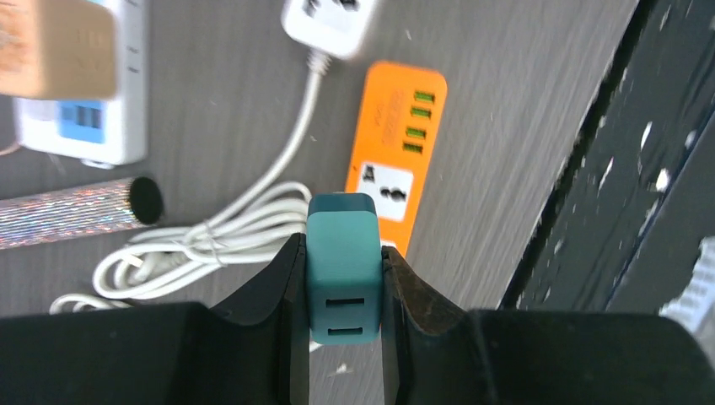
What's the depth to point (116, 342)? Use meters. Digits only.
0.032

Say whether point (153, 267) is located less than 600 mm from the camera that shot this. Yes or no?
Yes

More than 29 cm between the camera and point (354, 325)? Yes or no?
No

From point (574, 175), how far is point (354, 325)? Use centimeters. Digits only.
20.5

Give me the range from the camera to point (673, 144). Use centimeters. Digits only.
23.7

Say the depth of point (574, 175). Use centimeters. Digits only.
25.1

